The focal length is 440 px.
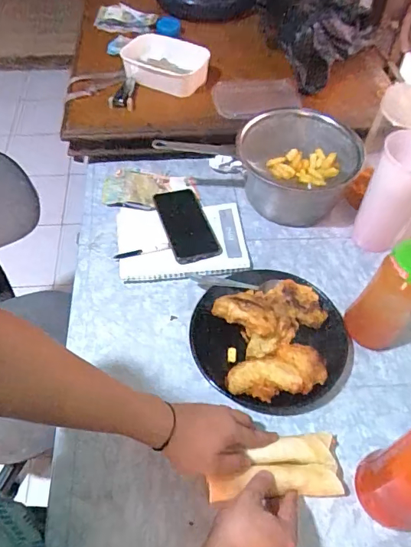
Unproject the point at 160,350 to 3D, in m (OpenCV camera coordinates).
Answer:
(-0.065, 0.110, 0.633)

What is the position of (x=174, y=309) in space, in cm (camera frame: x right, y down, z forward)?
(-4.7, 5.5, 67.6)

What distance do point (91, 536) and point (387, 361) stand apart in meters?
0.449

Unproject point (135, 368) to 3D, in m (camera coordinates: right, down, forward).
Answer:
(-0.098, 0.133, 0.616)

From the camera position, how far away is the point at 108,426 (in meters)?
0.435

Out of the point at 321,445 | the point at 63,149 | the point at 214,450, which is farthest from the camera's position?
the point at 63,149

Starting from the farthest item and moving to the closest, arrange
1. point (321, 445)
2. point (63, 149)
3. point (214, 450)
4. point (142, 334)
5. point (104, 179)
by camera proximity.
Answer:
point (63, 149), point (104, 179), point (142, 334), point (321, 445), point (214, 450)

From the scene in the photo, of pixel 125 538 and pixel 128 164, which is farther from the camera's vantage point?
pixel 128 164

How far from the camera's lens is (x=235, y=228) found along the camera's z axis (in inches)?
30.27

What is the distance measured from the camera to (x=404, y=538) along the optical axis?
50.8 centimetres

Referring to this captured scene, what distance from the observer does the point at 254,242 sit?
0.754 metres

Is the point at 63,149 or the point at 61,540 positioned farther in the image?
the point at 63,149

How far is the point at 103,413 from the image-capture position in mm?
424

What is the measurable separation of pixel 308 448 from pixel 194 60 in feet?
2.378

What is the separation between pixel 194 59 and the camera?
863 mm

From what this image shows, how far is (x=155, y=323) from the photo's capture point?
66.4 centimetres

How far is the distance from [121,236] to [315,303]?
0.337m

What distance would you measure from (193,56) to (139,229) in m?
0.375

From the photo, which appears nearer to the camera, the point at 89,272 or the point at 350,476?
the point at 350,476

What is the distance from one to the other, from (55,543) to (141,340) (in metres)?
0.268

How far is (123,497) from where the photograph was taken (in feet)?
1.736

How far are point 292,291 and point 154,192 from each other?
0.316m

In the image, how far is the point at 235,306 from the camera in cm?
61.0
